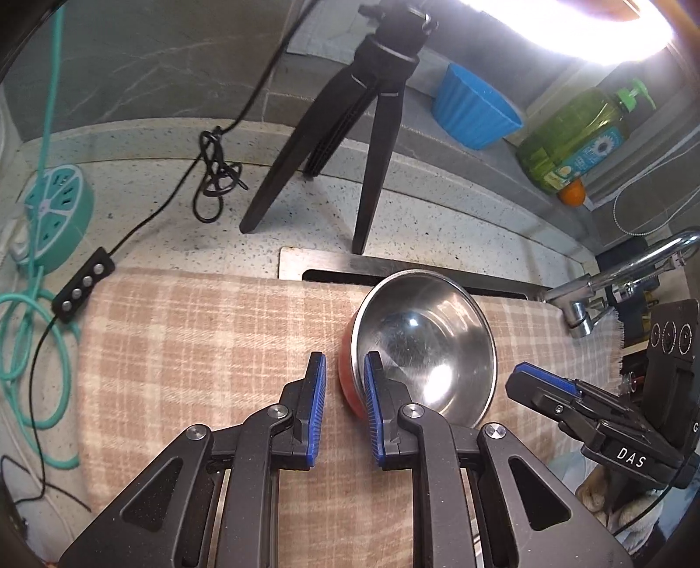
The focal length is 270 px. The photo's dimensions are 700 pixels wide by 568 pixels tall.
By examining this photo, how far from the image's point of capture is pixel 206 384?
0.483 feet

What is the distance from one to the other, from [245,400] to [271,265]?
115 mm

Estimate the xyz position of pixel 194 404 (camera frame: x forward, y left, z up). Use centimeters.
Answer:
(14.0, 9.6, -7.2)

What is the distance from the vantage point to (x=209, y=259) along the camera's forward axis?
8.07 inches

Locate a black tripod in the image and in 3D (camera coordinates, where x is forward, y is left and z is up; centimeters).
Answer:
[350, 122], at (16.6, -0.3, 12.0)

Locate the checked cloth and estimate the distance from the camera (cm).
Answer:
(183, 341), 15.0 cm

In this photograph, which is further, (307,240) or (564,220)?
(564,220)

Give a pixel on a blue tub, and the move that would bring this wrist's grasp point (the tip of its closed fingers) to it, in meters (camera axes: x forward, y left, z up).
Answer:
(472, 109), offset (0.081, -0.133, 0.224)

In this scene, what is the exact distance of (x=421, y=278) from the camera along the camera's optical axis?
168mm

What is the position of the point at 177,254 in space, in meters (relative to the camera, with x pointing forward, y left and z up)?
(0.195, 0.143, 0.030)

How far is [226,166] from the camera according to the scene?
5.77 inches

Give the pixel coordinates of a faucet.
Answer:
[621, 275]

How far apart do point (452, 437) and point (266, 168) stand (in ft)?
0.92

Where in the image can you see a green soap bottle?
(572, 139)

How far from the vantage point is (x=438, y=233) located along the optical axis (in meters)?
0.31

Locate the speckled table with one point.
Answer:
(153, 197)

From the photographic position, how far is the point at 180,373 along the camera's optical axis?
0.467 ft

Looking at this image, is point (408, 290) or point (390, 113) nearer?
point (390, 113)

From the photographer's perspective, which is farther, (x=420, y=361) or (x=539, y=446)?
(x=539, y=446)

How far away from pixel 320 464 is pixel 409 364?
9.2 centimetres

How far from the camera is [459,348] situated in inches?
6.98

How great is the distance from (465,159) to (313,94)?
0.18 meters

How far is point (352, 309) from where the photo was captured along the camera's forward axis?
0.20m
